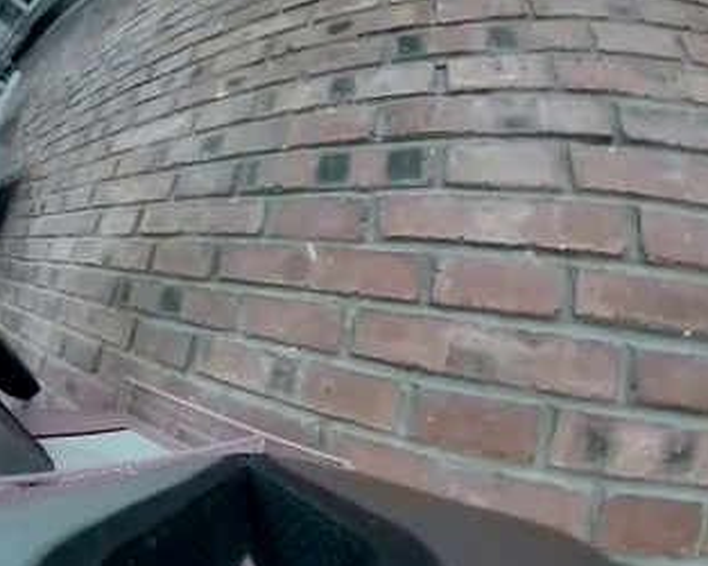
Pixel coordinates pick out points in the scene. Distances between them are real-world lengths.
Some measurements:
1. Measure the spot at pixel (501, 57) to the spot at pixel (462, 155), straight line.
141 mm
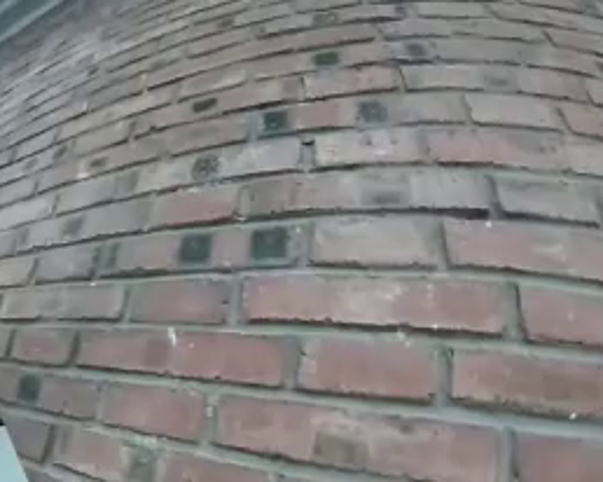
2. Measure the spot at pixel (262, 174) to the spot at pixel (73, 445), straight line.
366 mm
